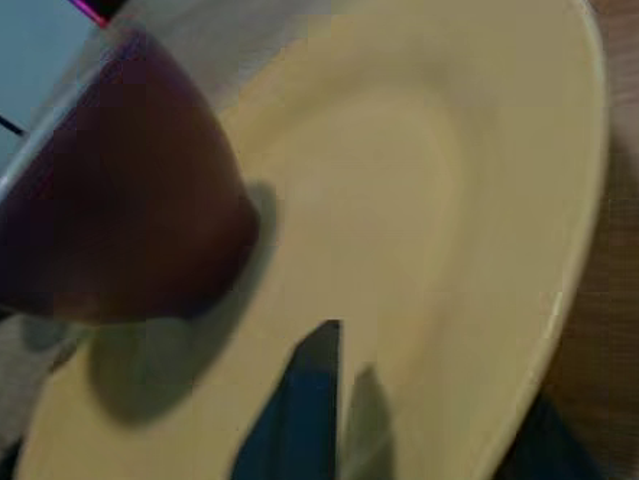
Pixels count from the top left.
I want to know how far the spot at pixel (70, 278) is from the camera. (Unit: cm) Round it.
16 centimetres
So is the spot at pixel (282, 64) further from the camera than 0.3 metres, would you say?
No
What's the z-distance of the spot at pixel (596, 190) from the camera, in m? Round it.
0.08 metres
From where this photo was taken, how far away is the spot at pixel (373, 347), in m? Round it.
0.12 metres
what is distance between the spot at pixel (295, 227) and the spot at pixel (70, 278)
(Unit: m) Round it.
0.06 metres
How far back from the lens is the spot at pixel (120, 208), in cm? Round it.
16 centimetres
